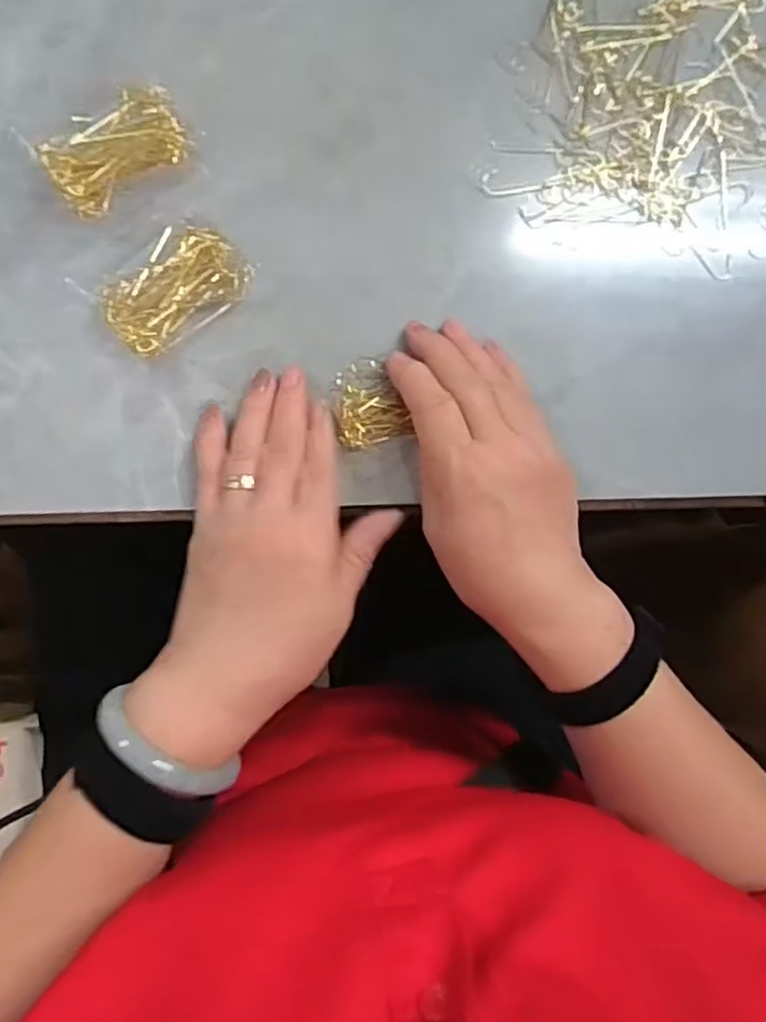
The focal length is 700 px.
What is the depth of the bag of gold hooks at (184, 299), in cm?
34.8
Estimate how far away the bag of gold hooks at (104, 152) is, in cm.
34.6
